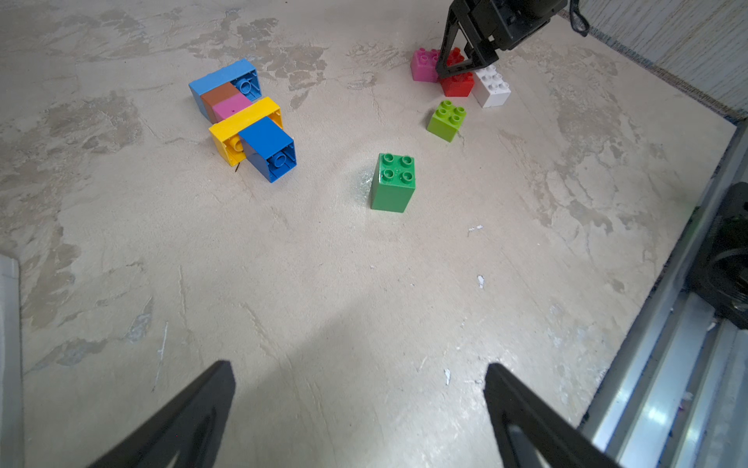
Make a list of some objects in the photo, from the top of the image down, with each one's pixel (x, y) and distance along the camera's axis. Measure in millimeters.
pink toy block: [423, 62]; 322 mm
blue toy block: [242, 74]; 259 mm
pink toy block: [227, 108]; 237 mm
green toy block: [447, 119]; 284 mm
yellow toy block: [224, 133]; 224 mm
blue toy block: [265, 145]; 224 mm
green toy block: [393, 185]; 215 mm

